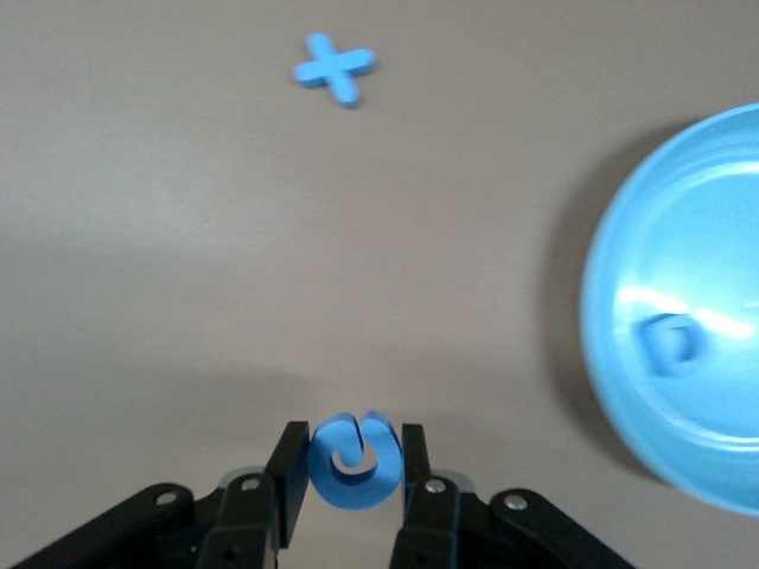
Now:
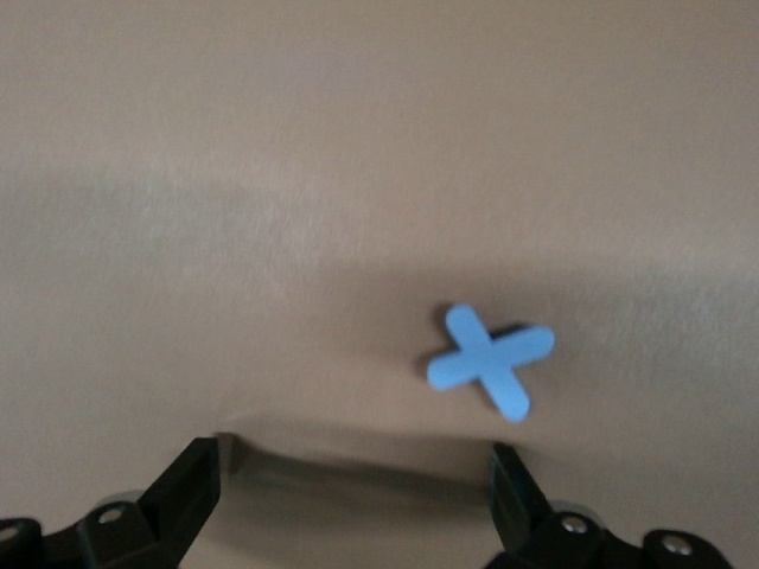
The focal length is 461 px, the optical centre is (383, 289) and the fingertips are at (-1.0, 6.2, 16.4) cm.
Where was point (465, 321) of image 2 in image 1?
[320, 41]
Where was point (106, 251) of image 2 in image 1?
out of view
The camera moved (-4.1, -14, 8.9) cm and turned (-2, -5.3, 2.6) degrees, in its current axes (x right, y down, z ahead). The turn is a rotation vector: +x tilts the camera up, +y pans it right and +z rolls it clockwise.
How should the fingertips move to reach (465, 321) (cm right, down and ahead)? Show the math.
In image 1: (320, 41)
Lens distortion: small
Corrected for the turn = (320, 41) rotated by (2, 5.3, -2.6) degrees = (351, 25)
Disparity in y = 25 - 321 = -296 px
Pixels from centre = 25 - 289 = -264 px
Depth = (focal length * move down - pixels from centre * move ahead) / disparity = (461 * (-14) - (-264) * 8.9) / (-296) = (-6454 - (-2349.6)) / (-296) = -4104.4 / (-296) = 13.9 cm
Right of the camera = (x - centre x) * depth / focal length = (465 - 383) * 13.9 / 461 = 2.5 cm
Down from the camera = (y - centre y) * depth / focal length = (321 - 289) * 13.9 / 461 = 1.0 cm
Offset = (right, down, depth) - fingertips = (2.5, 1.0, 13.9) - (-1.0, 6.2, 16.4) = (3.5, -5.2, -2.5) cm
Is that point where the fingertips would close? no
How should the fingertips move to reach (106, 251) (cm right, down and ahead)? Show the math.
In image 1: out of view, so can't triangulate
Estimated depth ~ 14.9 cm
Right of the camera = (x - centre x) * depth / focal length = (106 - 383) * 14.9 / 461 = -9.0 cm
Down from the camera = (y - centre y) * depth / focal length = (251 - 289) * 14.9 / 461 = -1.2 cm
Offset = (right, down, depth) - fingertips = (-9.0, -1.2, 14.9) - (-1.0, 6.2, 16.4) = (-8.0, -7.4, -1.5) cm
Is that point where the fingertips would close? no
